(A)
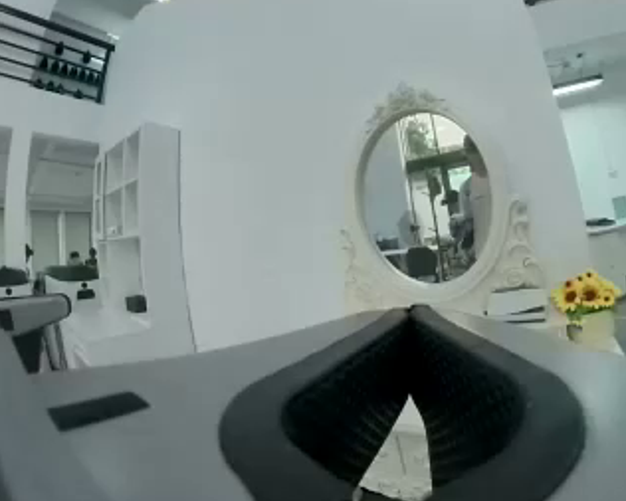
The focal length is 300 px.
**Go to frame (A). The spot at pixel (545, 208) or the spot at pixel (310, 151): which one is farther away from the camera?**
the spot at pixel (310, 151)

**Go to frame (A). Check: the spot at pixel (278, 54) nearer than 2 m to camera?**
yes

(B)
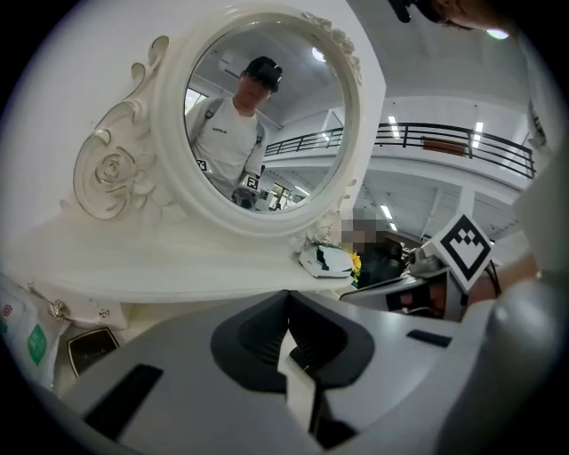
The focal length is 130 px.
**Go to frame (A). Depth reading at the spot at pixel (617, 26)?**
about 1.107 m

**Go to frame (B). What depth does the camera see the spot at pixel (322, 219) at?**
about 0.401 m

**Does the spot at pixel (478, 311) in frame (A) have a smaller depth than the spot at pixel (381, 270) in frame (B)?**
yes

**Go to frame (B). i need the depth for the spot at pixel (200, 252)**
about 0.216 m

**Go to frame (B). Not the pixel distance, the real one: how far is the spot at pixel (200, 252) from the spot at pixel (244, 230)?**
about 0.093 m

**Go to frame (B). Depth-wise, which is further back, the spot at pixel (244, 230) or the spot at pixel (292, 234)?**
the spot at pixel (292, 234)

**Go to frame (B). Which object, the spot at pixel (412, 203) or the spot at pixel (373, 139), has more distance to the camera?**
the spot at pixel (412, 203)

